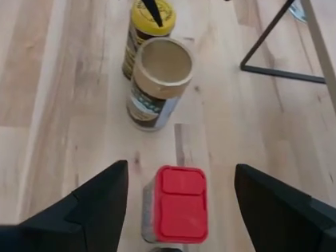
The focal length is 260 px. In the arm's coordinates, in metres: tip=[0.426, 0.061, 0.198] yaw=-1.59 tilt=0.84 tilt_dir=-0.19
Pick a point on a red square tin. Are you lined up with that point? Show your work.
Red square tin: at (181, 203)
Spot straight below the gripper: (135, 226)
Gap right in the picture ≈ 0.033 m
Gap up in the picture ≈ 0.012 m
Picture right, in the arm's axes = (cos(yaw), sin(yaw)) = (cos(-1.59), sin(-1.59)) = (-0.019, -1.000)
Picture up, in the arm's axes = (-sin(yaw), cos(yaw)) = (1.000, -0.019)
Move = gap right * picture right + gap up * picture up = 0.033 * (-0.019, -1.000) + 0.012 * (1.000, -0.019) = (0.011, -0.033) m
Target = tip + move = (0.426, 0.061) + (0.011, -0.033) = (0.437, 0.028) m
Length of the move = sqrt(0.011^2 + (-0.033)^2) = 0.035 m
Lined up (within 0.02 m)? 0.035 >= 0.02, so no
